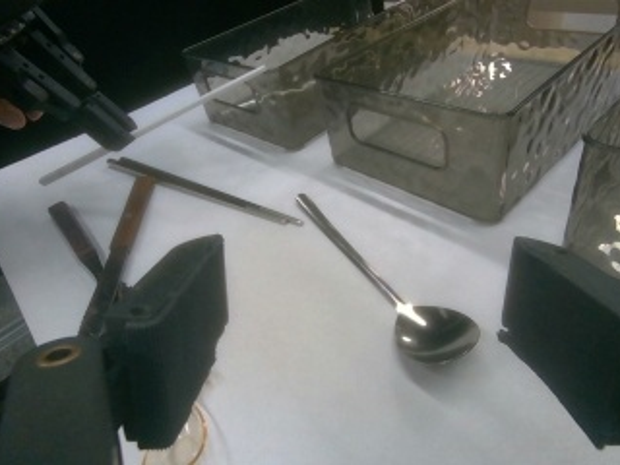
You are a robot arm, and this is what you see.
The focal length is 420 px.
### Say the depth of the spot at pixel (16, 152). Give it in centimeters. Answer in a sentence.
From the lens, the spot at pixel (16, 152) is about 116.7 cm away.

### Find the depth of the spot at pixel (99, 161). Give it in centimeters. Answer in a sentence.
The camera is separated from the spot at pixel (99, 161) by 44.6 cm.

### For this image, determine the depth of the spot at pixel (570, 382). Give it in centimeters. Answer in a sentence.
Measured from the camera, the spot at pixel (570, 382) is 7.8 cm away.

### Can you tell me whether the metal spoon at (434, 336) or the spot at pixel (510, 183) is closer to the camera? Answer in a sentence.
Of the metal spoon at (434, 336) and the spot at pixel (510, 183), the one in front from the camera's view is the metal spoon at (434, 336).

### Is the spot at pixel (460, 126) further away from the camera than the spot at pixel (421, 388)? (yes/no)
Yes

### How far back from the lens is the spot at pixel (341, 314)? Give it in centimeters. Answer in a sentence.
The spot at pixel (341, 314) sits 23.5 cm from the camera.

